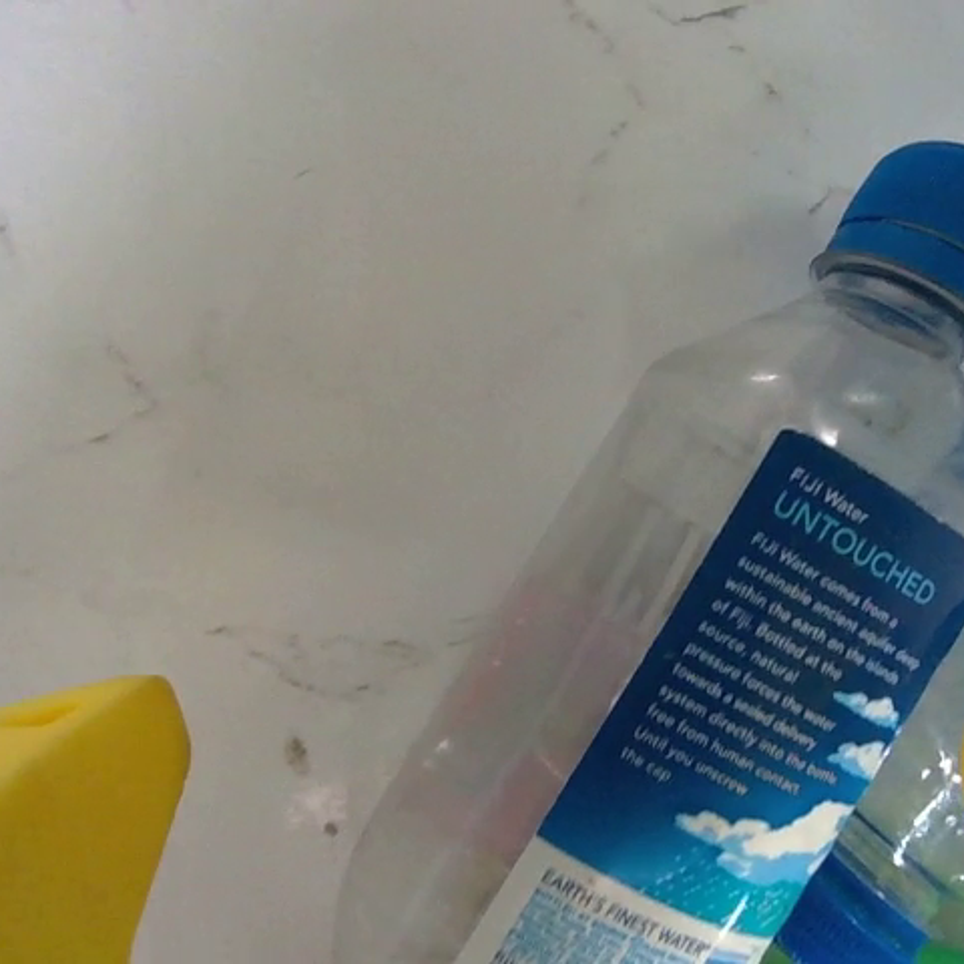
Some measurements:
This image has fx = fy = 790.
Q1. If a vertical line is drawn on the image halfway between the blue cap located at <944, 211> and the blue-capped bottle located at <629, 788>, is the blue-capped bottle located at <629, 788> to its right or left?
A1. Left.

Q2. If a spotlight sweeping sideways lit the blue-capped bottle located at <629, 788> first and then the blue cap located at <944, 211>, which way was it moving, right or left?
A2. Right.

